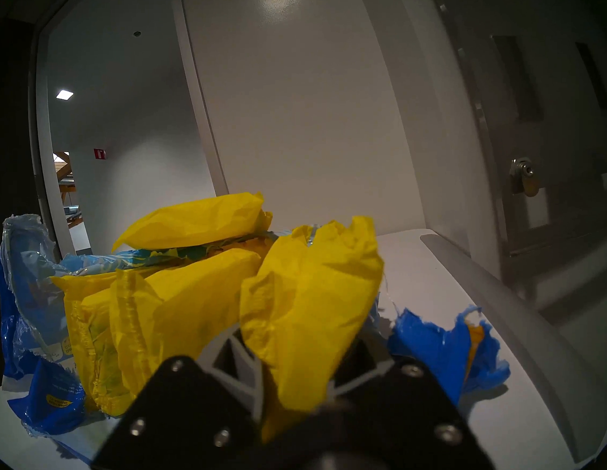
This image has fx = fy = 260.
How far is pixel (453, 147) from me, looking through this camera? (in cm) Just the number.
29.3
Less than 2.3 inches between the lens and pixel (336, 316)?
Nope
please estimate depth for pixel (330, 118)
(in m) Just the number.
0.581
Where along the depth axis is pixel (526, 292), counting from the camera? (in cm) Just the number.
28.6
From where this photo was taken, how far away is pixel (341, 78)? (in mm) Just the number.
561
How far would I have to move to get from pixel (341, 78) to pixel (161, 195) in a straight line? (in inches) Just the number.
96.8
